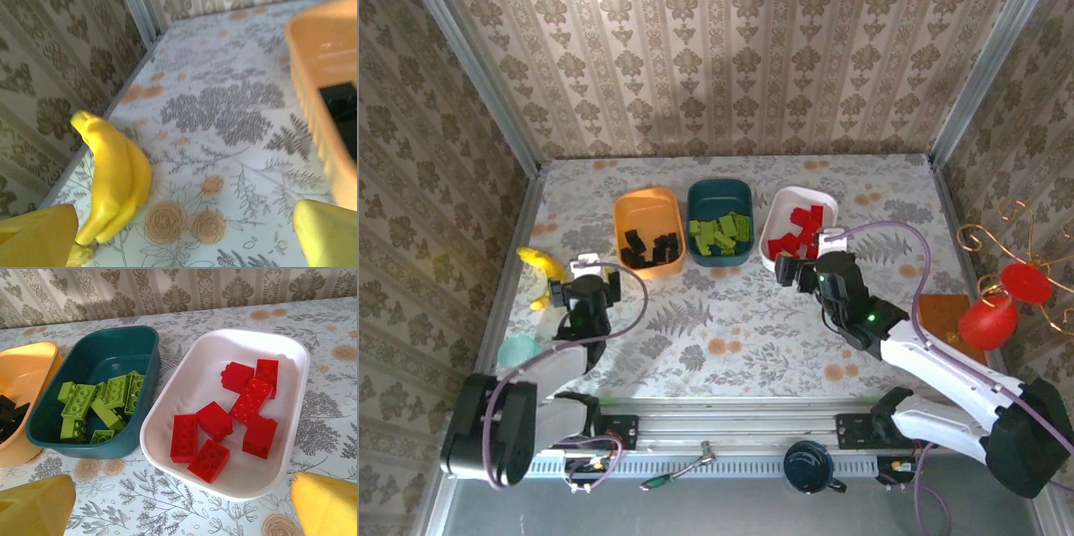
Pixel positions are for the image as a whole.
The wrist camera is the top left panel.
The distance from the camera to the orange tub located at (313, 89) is 16.0cm.
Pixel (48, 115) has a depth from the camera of 32.4cm.
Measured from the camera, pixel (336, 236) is 6.9cm away.
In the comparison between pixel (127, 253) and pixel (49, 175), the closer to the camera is pixel (127, 253).
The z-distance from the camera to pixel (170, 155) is 24.4cm.
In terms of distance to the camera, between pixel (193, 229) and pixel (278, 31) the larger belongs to pixel (278, 31).
